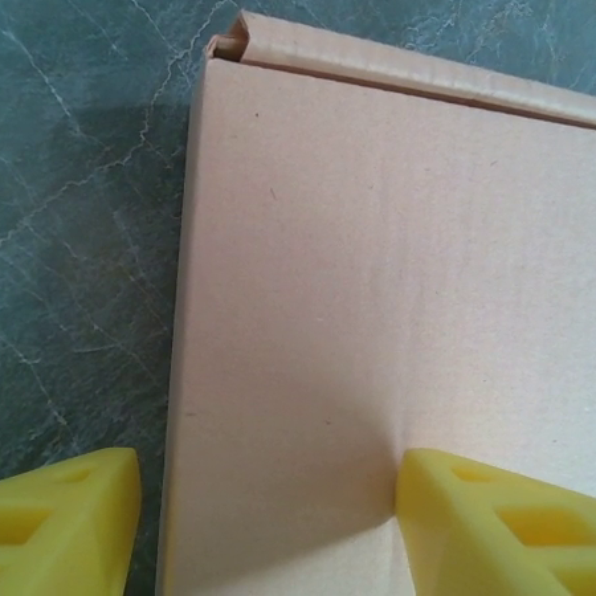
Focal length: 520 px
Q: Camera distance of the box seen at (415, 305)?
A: 9.5cm
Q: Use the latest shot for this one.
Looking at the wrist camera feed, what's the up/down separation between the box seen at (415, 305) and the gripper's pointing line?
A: 2.6cm up
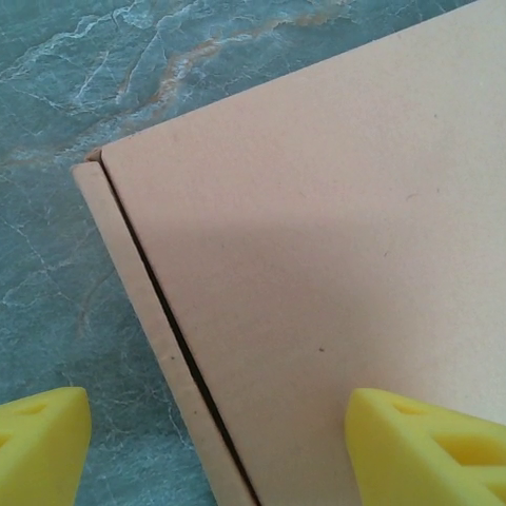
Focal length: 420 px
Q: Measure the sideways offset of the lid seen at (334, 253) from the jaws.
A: 2.7cm to the right
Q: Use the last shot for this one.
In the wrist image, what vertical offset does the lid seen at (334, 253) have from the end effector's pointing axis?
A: 3.0cm up
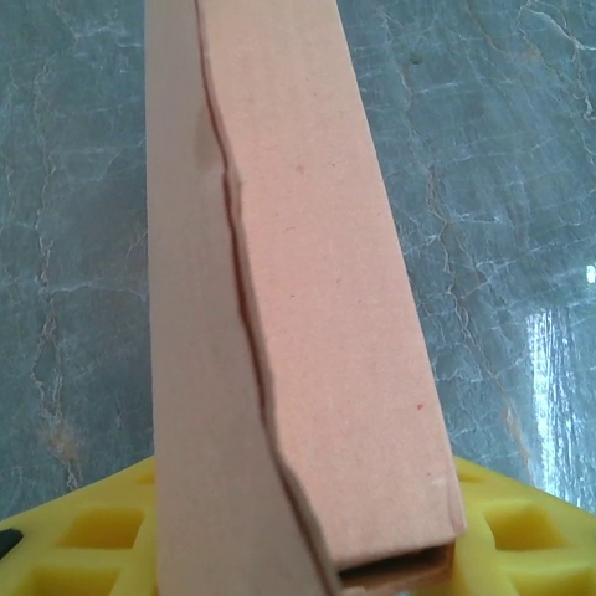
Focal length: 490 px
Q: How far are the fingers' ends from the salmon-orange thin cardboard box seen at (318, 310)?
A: 4.9cm
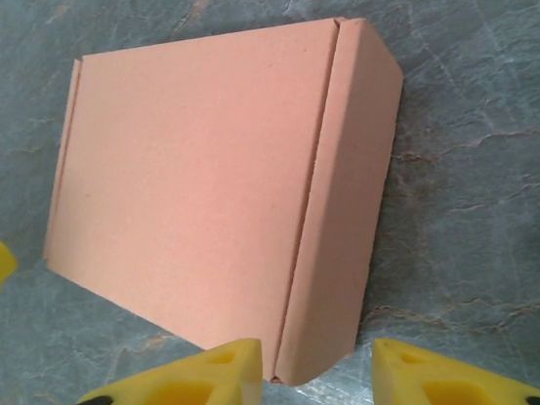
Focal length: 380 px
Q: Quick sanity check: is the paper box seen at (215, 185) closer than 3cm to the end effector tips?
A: No
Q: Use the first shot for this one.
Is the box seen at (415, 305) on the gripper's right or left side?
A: Right
